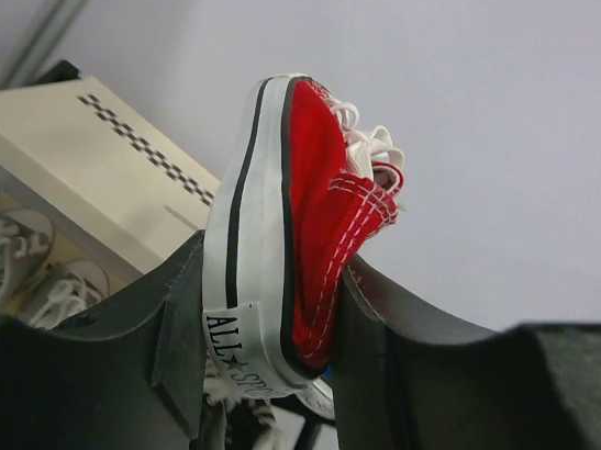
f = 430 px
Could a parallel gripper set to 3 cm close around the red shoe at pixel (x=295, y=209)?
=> No.
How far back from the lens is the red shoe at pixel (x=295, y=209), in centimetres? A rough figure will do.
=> About 13 cm.
